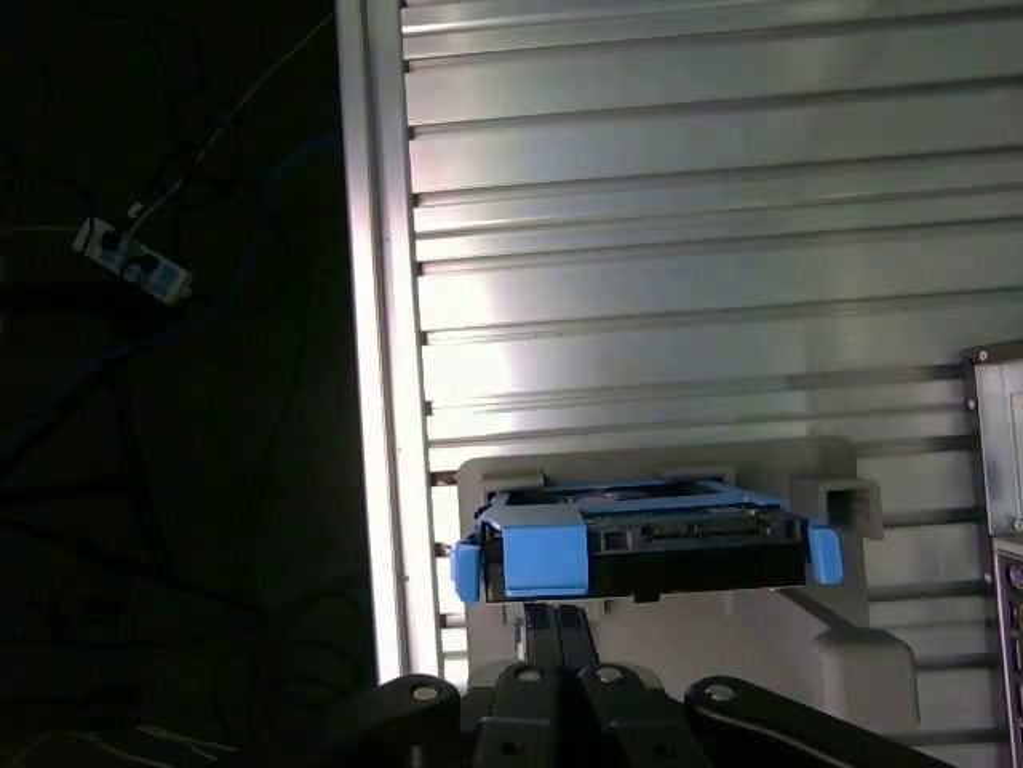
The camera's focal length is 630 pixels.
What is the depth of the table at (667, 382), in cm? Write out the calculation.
Real size ≈ 33.6 cm
Edge pixels: (360, 382), (961, 382)
Size in the image = 961 − 360 = 601 px
Distance from the camera = focal length × real size ÷ size in the image = 630 × 33.6 ÷ 601 = 35.2 cm
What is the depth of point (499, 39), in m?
0.363
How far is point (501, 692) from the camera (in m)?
0.104
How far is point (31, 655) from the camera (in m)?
1.188
